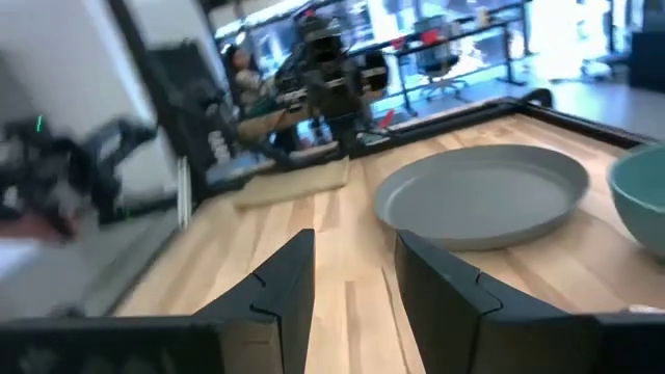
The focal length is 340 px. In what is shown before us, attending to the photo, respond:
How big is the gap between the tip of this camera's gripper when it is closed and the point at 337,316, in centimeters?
24.8

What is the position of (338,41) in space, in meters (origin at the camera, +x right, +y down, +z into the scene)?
(0.010, -0.238, 0.548)

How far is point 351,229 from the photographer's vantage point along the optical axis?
47.8 cm

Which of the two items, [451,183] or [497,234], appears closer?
[497,234]

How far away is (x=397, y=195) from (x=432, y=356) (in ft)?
1.513

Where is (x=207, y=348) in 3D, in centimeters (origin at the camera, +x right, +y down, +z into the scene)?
(-1.3, 1.7, 3.5)

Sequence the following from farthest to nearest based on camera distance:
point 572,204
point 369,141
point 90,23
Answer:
point 90,23, point 369,141, point 572,204

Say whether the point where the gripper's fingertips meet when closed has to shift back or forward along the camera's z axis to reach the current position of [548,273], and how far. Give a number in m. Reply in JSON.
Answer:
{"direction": "forward", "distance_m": 0.196}

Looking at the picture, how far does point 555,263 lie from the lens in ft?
1.028

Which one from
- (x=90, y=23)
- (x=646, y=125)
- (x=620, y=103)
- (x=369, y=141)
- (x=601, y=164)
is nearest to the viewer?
(x=601, y=164)

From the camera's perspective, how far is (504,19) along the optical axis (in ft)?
13.420

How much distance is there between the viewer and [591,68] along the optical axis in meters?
3.716

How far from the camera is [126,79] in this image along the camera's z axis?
3.407m

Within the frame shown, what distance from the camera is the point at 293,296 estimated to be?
6.5cm

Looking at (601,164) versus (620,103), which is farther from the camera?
(620,103)

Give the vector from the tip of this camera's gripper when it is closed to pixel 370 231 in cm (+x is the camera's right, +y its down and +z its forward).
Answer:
(4.2, 4.0, 35.2)

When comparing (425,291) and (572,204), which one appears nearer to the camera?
(425,291)

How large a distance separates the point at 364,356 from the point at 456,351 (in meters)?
0.238

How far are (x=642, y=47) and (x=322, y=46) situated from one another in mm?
3869

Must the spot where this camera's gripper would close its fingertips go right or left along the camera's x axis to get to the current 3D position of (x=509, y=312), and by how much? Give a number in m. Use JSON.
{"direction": "right", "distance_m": 0.021}

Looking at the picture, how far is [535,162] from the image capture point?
0.488 metres

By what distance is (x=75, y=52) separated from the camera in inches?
128.20

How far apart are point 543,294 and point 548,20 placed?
4910mm

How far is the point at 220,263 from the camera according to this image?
0.499 m

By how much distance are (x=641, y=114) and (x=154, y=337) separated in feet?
11.757

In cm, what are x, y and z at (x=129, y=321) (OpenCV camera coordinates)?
(-2.1, 1.4, 3.5)

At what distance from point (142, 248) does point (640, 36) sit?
4.193 meters
